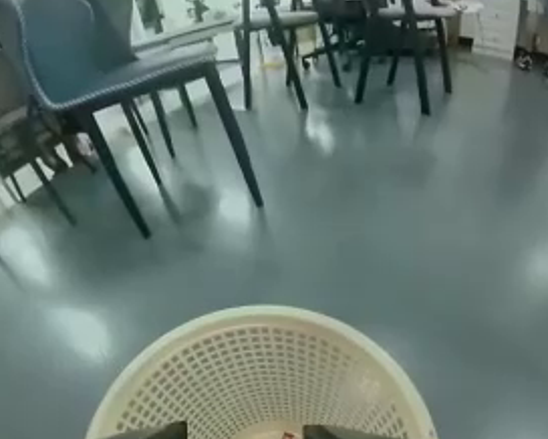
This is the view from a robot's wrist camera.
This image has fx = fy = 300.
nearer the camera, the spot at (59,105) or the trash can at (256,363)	the trash can at (256,363)
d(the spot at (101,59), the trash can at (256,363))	109.7 centimetres
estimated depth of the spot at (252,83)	219.5 centimetres
